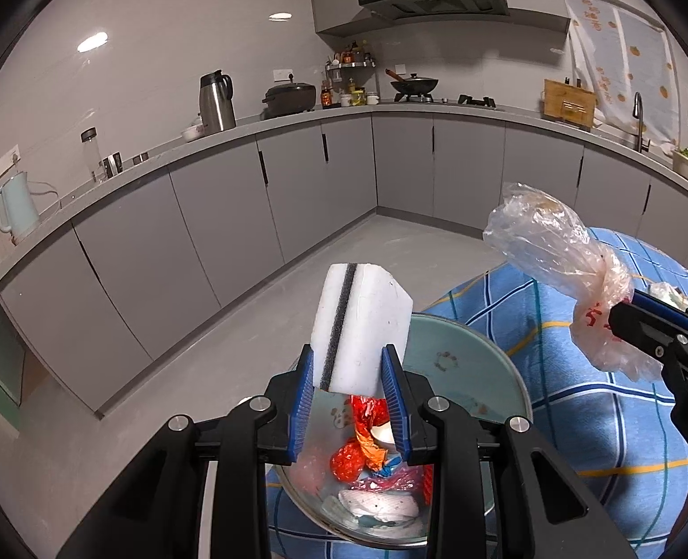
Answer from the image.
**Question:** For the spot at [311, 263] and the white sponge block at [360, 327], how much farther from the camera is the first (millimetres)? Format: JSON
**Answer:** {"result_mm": 1387}

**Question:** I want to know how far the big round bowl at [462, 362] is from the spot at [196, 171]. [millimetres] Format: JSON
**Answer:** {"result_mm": 996}

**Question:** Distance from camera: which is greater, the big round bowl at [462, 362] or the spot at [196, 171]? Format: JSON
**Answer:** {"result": "spot at [196, 171]"}

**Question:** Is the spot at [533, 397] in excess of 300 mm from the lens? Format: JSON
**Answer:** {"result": false}

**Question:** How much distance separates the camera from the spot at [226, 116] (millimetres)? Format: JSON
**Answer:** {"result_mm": 857}

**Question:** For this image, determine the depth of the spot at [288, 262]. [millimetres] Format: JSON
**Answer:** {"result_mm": 1390}

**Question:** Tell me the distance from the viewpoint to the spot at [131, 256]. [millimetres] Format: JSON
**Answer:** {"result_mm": 733}

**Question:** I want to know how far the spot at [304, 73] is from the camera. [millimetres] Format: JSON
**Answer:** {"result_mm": 1591}

